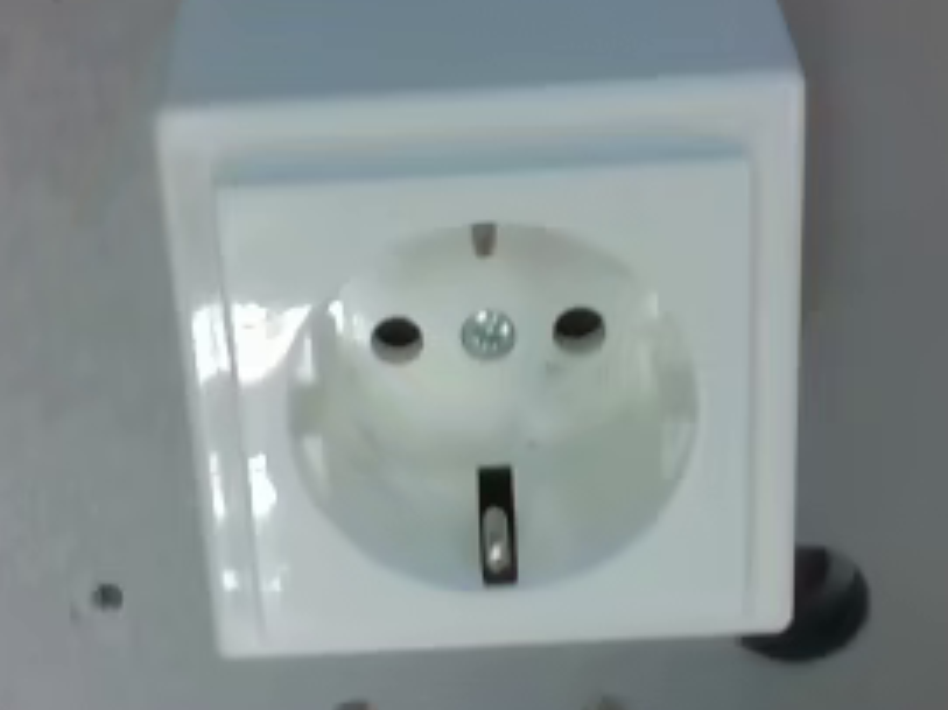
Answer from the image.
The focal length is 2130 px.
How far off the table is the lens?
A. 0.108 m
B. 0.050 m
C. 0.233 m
C. 0.233 m
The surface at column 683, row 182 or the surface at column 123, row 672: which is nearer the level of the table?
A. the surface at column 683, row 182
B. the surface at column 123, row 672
B. the surface at column 123, row 672
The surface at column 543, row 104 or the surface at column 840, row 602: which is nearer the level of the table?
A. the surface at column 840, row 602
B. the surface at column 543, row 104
A. the surface at column 840, row 602
